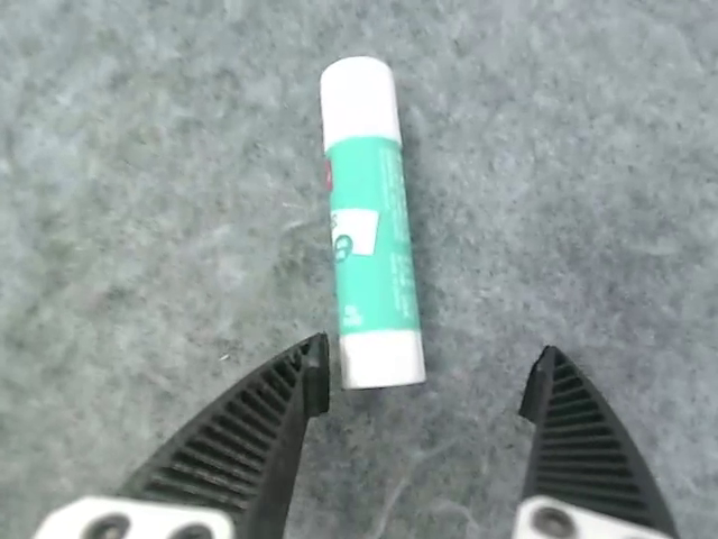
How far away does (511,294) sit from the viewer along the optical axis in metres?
0.14

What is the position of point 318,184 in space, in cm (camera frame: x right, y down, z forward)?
(-1.5, -2.4, 14.4)

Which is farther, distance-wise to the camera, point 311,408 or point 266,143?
point 266,143

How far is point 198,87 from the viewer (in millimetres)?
147

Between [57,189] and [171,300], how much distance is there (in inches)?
1.70

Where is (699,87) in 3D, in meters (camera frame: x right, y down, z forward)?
(0.111, -0.062, 0.171)

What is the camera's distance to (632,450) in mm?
90

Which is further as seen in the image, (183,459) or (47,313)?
(47,313)

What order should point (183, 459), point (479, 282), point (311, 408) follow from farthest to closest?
1. point (479, 282)
2. point (311, 408)
3. point (183, 459)

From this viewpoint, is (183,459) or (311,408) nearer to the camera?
(183,459)

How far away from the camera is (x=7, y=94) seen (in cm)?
14.0

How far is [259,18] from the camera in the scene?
157 mm

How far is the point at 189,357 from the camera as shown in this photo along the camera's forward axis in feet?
0.42

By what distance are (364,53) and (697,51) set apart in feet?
0.38

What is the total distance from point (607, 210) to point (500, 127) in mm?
41

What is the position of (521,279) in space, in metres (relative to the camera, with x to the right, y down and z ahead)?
(0.043, 0.003, 0.145)

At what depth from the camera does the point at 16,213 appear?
13.2cm

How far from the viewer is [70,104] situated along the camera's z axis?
0.464 feet

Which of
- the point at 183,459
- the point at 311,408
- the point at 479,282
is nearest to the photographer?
the point at 183,459

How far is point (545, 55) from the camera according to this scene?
0.17 metres

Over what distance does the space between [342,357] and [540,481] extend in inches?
2.15

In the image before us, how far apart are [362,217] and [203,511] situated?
0.07 m

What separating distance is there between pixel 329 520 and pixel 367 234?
2.76 inches
